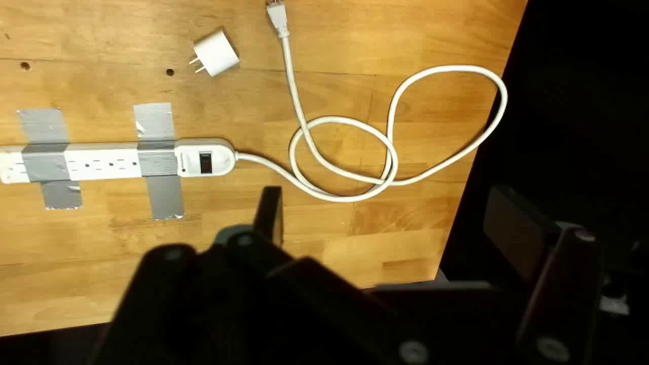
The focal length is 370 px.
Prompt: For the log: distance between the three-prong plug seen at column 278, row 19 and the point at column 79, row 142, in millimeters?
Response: Approx. 314 mm

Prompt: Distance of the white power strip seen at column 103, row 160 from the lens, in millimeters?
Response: Approx. 496 mm

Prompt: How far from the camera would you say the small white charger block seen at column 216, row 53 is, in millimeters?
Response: Approx. 458 mm

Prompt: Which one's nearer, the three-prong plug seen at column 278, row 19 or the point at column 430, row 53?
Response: The three-prong plug seen at column 278, row 19

